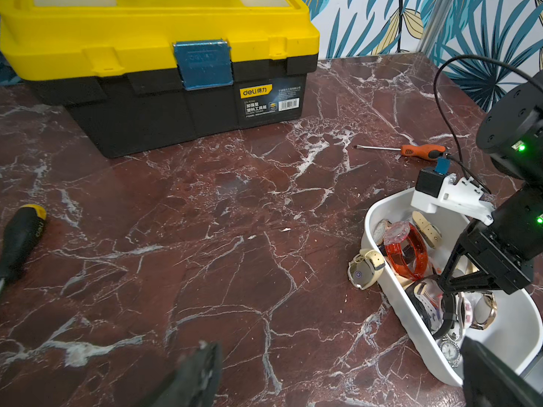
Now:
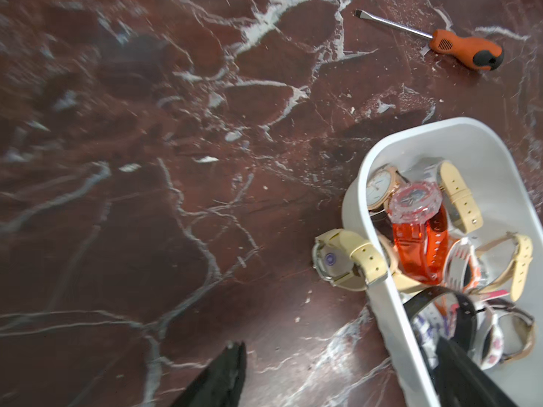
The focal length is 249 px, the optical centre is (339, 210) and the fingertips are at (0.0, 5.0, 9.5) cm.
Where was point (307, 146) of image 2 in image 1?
[336, 217]
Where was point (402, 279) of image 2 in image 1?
[400, 278]
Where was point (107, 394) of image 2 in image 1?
[248, 347]
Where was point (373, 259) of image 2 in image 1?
[378, 257]
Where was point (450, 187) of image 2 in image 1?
[418, 223]
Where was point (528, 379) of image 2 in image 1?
[499, 334]
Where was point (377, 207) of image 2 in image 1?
[380, 242]
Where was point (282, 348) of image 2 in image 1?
[334, 328]
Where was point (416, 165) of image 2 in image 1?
[403, 218]
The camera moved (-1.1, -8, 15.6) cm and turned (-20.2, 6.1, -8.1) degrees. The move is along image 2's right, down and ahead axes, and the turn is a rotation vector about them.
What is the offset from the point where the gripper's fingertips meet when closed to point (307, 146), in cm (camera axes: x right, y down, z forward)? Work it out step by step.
Match in image 1: (336, 217)
Lens distortion: small, but non-square pixels can throw off triangulation
Depth by eye ≈ 22.7 cm
Right of the camera ≈ -2.9 cm
Down from the camera ≈ -5.5 cm
From the fingertips = (right, down, depth) - fingertips = (-2.9, -5.5, 22.7) - (0.0, 5.0, 9.5) = (-2.9, -10.5, 13.2) cm
Between the fingers? no
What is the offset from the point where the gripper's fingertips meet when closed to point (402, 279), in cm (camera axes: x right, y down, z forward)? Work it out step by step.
Match in image 1: (400, 278)
Lens distortion: small
With the camera's turn undone = (400, 278) rotated by (20.2, -6.1, 8.1) degrees = (367, 194)
Shift in y = 194 - 279 = -85 px
Pixels from centre = 194 - 210 = -16 px
Depth = (focal length · move down - pixels from centre · move ahead) / shift = (249 · (-8) - (-16) · 15.6) / (-85) = (-1992 - (-249.6)) / (-85) = -1742.4 / (-85) = 20.5 cm
Right of the camera ≈ 5.1 cm
Down from the camera ≈ 5.3 cm
From the fingertips = (right, down, depth) - fingertips = (5.1, 5.3, 20.5) - (0.0, 5.0, 9.5) = (5.1, 0.3, 11.0) cm
Between the fingers? no
